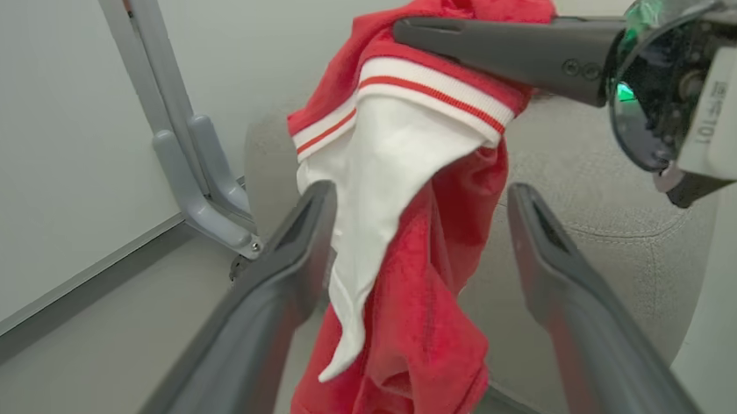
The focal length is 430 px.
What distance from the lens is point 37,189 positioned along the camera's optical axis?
67.2 centimetres

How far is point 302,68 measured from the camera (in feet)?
3.19

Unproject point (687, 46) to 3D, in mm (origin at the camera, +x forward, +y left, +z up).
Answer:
(114, -93, 47)

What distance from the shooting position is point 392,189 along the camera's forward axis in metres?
0.15

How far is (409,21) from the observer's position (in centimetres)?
16.7

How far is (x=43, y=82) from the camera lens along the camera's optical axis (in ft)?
2.08

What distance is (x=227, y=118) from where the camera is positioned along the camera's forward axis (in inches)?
34.58

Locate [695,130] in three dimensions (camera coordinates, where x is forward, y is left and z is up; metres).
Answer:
(0.110, -0.091, 0.022)

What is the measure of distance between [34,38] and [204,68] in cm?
25.7

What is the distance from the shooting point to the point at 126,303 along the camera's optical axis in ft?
2.66

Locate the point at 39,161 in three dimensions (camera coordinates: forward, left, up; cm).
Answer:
(66.2, 48.5, 6.7)

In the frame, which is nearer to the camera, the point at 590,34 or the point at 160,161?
the point at 590,34

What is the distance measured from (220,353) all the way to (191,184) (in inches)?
33.42

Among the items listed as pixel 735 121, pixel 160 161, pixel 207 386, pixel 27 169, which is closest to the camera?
pixel 207 386

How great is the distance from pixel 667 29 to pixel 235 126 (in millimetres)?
868

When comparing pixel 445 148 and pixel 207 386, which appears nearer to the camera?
pixel 207 386

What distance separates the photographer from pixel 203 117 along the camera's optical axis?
32.66 inches

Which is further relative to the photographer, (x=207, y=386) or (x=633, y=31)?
(x=633, y=31)

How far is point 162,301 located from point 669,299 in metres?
0.79

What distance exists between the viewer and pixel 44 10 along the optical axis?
1.981ft

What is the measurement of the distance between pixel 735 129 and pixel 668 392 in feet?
0.26

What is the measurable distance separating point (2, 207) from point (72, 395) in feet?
0.97

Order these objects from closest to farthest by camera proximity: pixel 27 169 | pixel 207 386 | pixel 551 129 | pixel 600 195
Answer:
pixel 207 386
pixel 600 195
pixel 551 129
pixel 27 169
